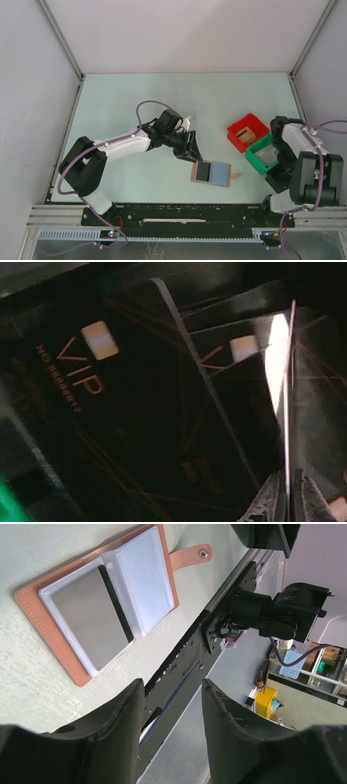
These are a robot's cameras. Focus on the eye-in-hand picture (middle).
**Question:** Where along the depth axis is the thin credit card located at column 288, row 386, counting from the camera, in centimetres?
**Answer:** 17.1cm

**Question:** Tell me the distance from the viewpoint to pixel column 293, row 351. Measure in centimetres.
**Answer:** 17.3cm

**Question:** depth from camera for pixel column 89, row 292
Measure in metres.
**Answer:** 0.169m

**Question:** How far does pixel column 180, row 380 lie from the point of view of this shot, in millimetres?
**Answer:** 167mm

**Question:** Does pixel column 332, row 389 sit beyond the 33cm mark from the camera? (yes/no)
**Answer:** no

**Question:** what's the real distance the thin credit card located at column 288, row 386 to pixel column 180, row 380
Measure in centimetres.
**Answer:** 3.6cm

